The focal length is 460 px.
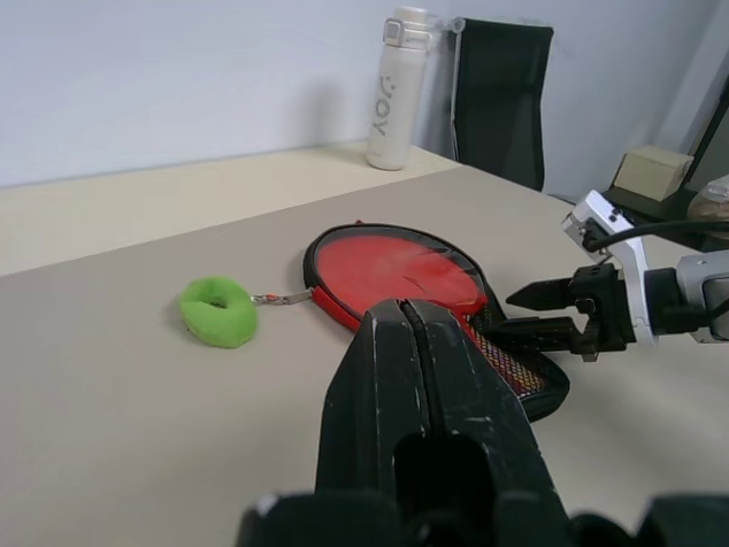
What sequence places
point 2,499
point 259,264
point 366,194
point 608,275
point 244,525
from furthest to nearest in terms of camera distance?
point 366,194
point 259,264
point 608,275
point 2,499
point 244,525

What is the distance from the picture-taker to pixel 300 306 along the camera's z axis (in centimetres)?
40.4

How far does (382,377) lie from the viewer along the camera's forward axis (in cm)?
6.5

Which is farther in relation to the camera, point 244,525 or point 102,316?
point 102,316

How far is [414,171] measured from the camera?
0.816 m

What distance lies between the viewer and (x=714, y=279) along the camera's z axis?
0.295 m

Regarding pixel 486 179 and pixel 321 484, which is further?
pixel 486 179

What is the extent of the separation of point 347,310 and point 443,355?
12.28 inches

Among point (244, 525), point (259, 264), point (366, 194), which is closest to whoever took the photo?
point (244, 525)

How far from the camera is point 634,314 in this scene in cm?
31.2

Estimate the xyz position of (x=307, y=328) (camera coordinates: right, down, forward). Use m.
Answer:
(-0.047, 0.046, 0.378)

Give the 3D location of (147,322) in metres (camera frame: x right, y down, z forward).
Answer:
(-0.172, 0.039, 0.358)

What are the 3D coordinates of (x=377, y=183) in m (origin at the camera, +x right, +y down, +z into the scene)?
(0.022, -0.146, 0.731)

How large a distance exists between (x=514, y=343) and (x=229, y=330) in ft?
0.756

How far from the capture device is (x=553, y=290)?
1.260 ft

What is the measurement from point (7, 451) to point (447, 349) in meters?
0.295

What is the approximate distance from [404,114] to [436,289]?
0.462 metres

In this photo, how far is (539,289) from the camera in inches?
15.69

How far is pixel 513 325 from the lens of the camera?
1.233ft

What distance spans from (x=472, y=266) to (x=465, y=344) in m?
0.415

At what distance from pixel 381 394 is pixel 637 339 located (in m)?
0.319

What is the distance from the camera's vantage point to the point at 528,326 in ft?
1.205

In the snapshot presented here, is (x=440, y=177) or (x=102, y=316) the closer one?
(x=102, y=316)
